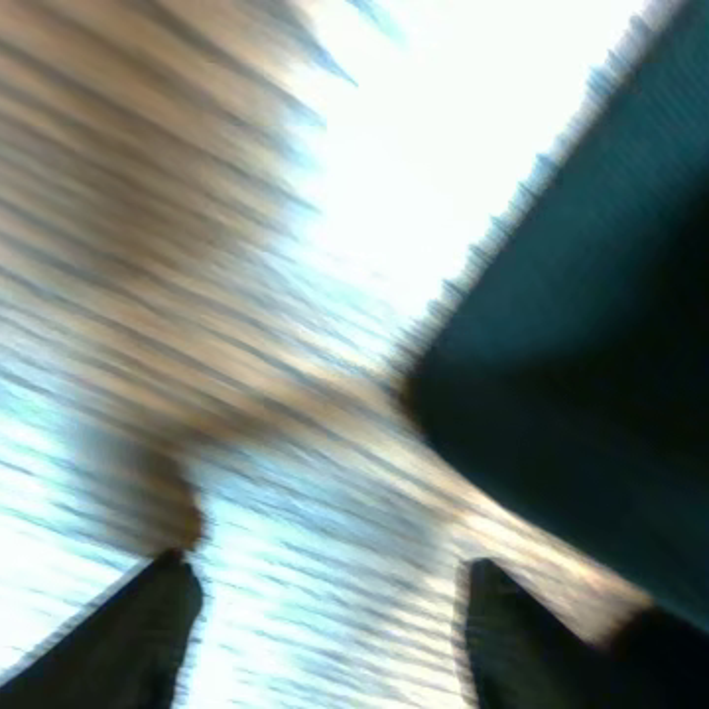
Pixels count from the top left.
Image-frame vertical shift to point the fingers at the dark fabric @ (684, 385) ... up
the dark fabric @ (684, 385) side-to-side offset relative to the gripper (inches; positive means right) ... +2.3
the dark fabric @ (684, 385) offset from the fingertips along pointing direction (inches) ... 0.9
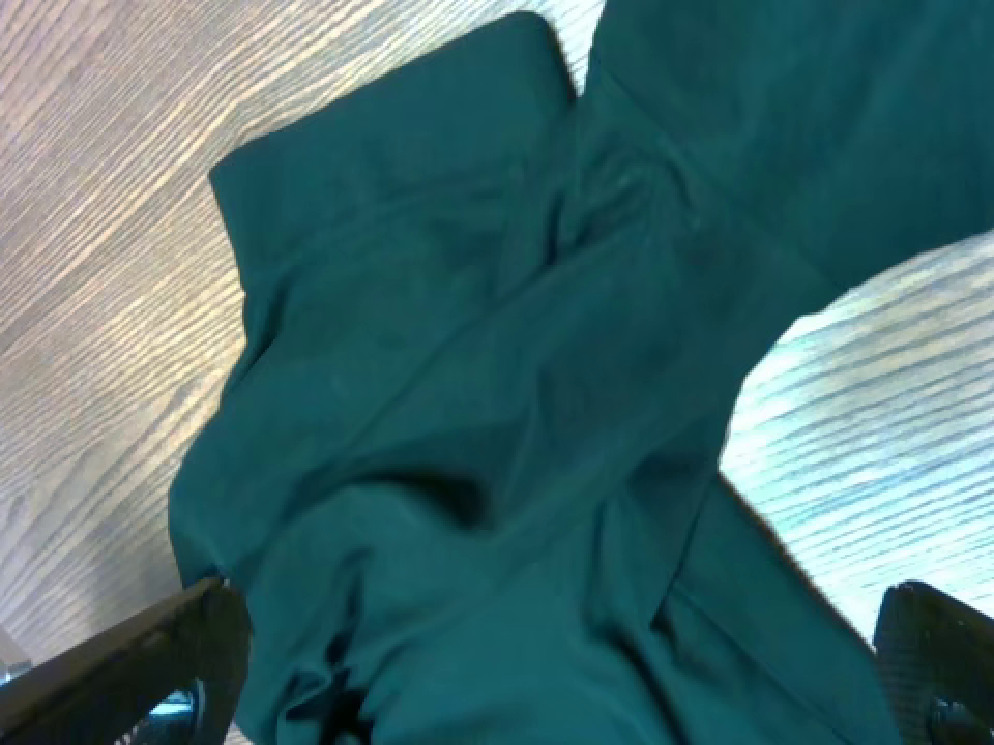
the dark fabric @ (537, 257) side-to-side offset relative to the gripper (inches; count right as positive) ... -0.5
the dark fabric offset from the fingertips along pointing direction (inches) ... 8.7
